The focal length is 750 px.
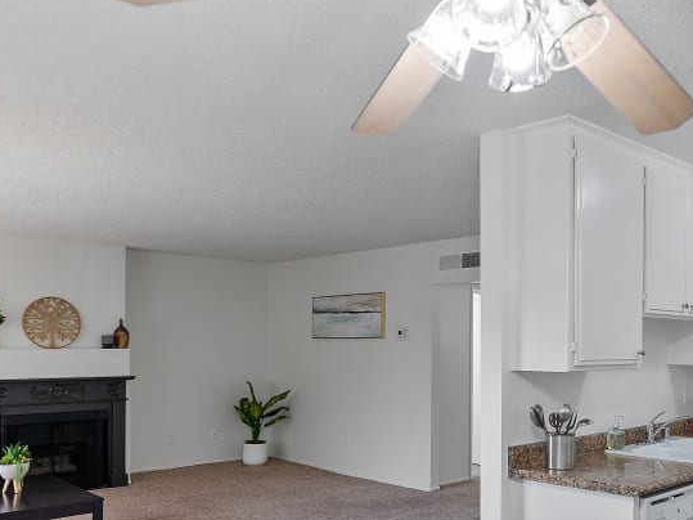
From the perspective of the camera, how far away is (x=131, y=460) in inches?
314

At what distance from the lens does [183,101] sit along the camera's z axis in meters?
3.04

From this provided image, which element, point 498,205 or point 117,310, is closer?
point 498,205

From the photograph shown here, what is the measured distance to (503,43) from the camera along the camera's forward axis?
1.25 meters

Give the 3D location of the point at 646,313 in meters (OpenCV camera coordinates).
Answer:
(1.44, 0.25, 3.40)

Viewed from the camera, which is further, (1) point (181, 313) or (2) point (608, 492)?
(1) point (181, 313)

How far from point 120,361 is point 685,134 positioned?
5.96m

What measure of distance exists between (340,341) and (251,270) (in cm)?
165

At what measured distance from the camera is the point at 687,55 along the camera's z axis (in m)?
2.27

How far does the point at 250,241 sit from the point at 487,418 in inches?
169

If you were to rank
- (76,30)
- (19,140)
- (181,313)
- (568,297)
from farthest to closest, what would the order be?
(181,313), (19,140), (568,297), (76,30)

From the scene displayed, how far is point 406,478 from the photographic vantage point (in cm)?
701

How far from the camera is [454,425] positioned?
283 inches

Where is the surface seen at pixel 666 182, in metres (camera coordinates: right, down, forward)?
(1.62, -0.39, 3.60)

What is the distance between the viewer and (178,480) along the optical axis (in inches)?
294

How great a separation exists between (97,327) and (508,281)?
5418mm

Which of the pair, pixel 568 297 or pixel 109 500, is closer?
pixel 568 297

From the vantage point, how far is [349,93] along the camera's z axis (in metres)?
2.84

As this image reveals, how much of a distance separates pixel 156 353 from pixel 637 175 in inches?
240

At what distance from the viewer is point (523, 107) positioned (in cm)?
293

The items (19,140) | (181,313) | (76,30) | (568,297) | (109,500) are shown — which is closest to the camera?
(76,30)

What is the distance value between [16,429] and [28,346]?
0.74m

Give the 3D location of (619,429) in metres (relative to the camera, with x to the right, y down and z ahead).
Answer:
(1.40, 0.87, 3.62)
